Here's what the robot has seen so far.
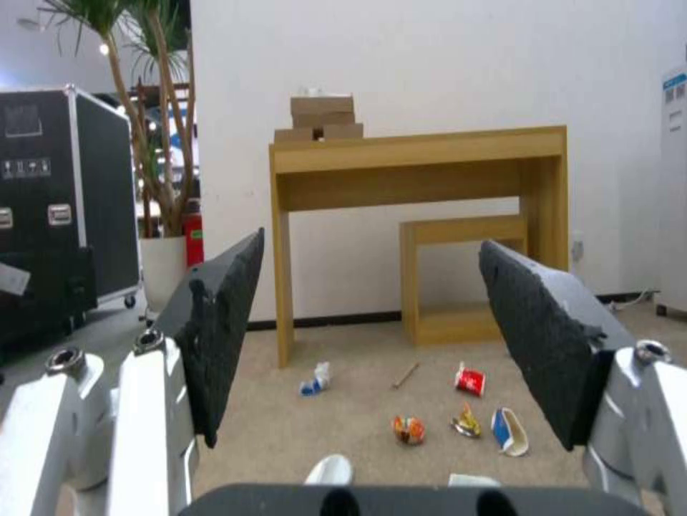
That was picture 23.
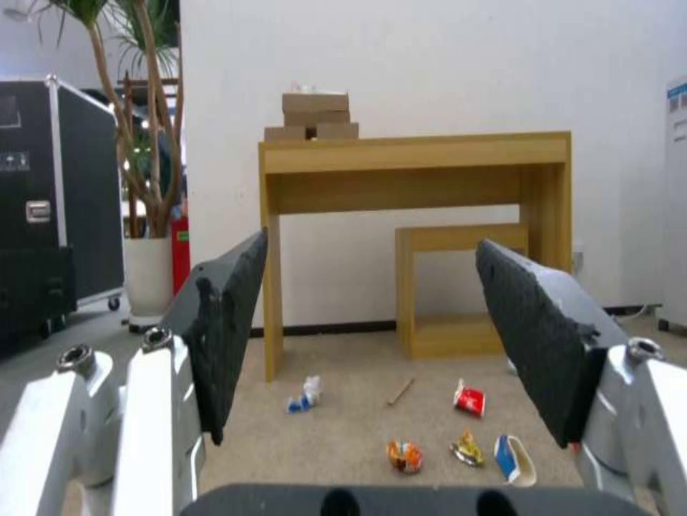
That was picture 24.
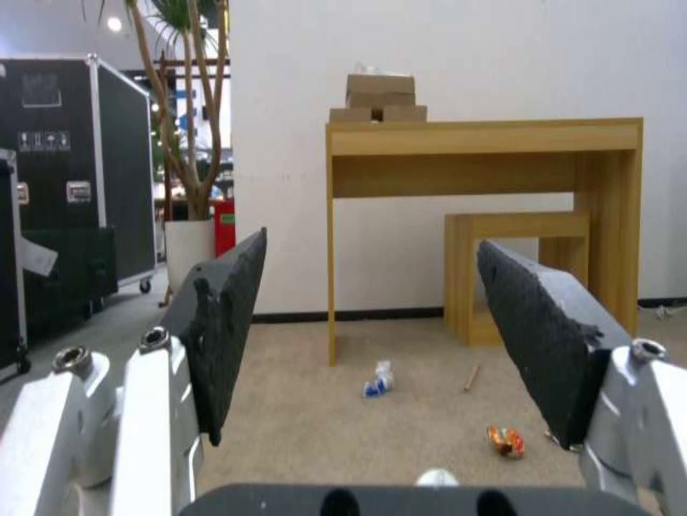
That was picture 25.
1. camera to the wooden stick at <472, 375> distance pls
Approx. 1.308 m.
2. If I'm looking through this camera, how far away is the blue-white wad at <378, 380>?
Approx. 1.229 m.
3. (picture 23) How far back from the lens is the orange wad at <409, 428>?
Approx. 0.984 m.
